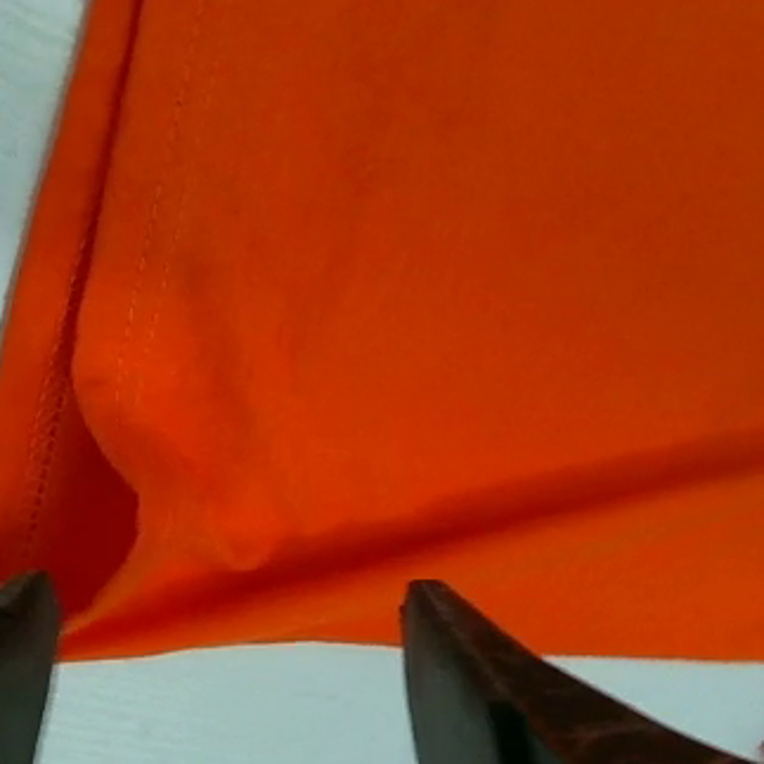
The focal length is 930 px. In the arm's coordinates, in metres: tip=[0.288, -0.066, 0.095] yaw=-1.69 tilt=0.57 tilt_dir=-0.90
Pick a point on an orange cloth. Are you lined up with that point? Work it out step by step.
Orange cloth: at (557, 266)
Going straight down, the gripper lands at: (107, 435)
Error right in the picture ≈ 0.120 m
Error up in the picture ≈ 0.024 m
Picture right, in the arm's axes = (cos(yaw), sin(yaw)) = (cos(-1.69), sin(-1.69)) = (-0.119, -0.993)
Picture up, in the arm's axes = (-sin(yaw), cos(yaw)) = (0.993, -0.119)
Move = error right × picture right + error up × picture up = 0.120 × (-0.119, -0.993) + 0.024 × (0.993, -0.119) = (0.010, -0.122) m
Goal = tip + move = (0.288, -0.066) + (0.010, -0.122) = (0.298, -0.188) m
Length of the move = √(0.010² + (-0.122)²) = 0.122 m
Lined up (within 0.02 m)? 0.122 ≥ 0.02, so no
